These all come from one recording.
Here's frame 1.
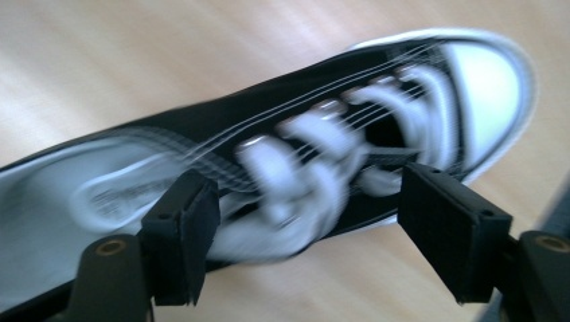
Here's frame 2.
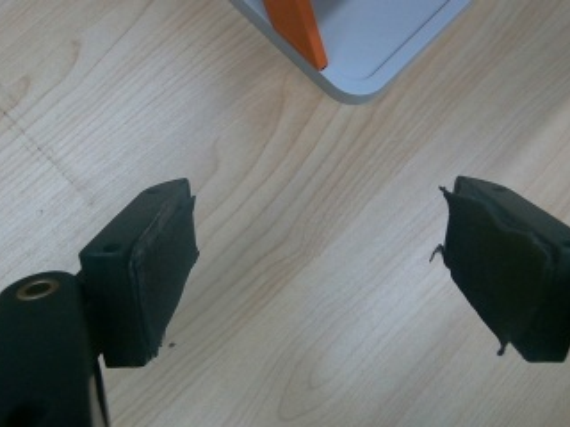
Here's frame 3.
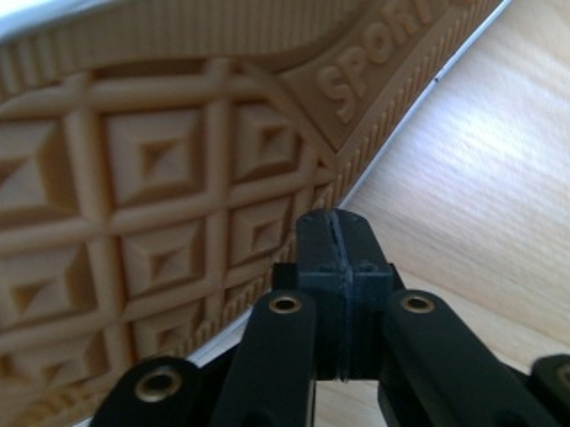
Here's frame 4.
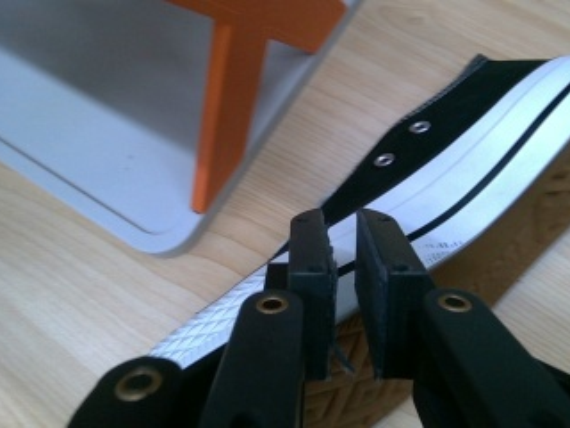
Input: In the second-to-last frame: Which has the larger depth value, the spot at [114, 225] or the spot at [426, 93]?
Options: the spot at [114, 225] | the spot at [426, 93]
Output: the spot at [426, 93]
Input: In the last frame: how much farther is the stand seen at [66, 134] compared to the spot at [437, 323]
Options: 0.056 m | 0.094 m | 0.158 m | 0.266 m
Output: 0.158 m
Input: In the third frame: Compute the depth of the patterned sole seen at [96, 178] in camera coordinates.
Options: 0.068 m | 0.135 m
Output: 0.068 m
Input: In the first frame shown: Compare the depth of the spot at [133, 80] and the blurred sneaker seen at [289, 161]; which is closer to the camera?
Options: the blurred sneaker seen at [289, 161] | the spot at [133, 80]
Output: the blurred sneaker seen at [289, 161]
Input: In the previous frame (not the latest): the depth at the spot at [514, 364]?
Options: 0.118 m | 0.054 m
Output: 0.118 m
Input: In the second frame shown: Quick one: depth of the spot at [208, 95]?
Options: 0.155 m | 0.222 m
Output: 0.222 m
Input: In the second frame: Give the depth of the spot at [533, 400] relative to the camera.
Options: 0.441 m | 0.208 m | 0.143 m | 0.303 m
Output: 0.208 m
